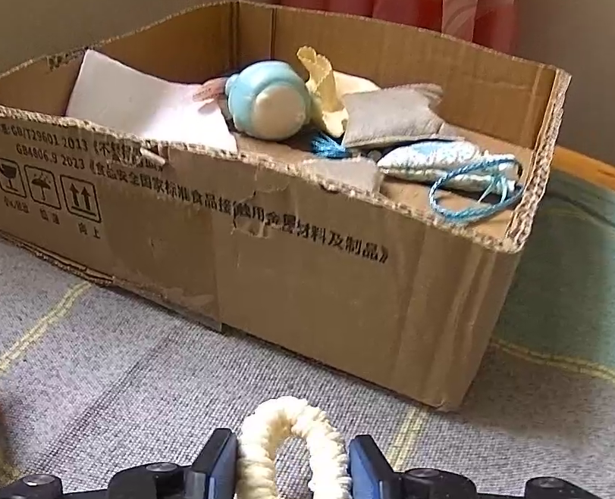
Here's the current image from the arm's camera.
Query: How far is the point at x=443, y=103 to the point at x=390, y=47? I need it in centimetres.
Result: 5.4 centimetres
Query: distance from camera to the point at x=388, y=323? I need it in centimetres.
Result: 18.3 centimetres
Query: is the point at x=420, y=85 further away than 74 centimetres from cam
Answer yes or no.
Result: no
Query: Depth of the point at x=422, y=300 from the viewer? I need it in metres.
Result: 0.171 metres
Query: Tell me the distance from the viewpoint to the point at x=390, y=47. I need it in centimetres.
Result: 38.1 centimetres
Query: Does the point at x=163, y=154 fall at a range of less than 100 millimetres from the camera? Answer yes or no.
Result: no
